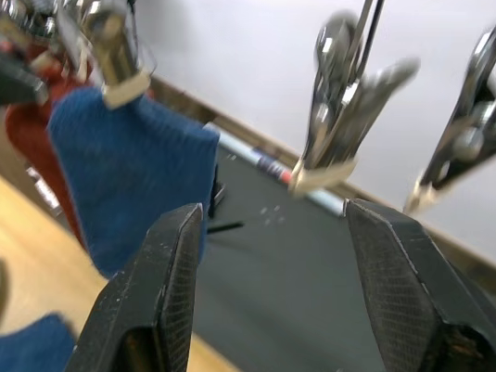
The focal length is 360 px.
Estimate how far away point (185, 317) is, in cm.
7.6
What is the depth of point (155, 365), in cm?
6.2
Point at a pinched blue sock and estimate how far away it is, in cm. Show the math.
Pixel: (138, 160)
Edge pixels: (70, 191), (217, 141)
Span in the image = √((217 − 70)² + (191 − 141)²) = 155 px
True span ≈ 7.7 cm
Distance = focal length × true span / span in the image = 360 × 7.7 / 155 = 17.9 cm
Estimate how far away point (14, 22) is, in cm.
15.0
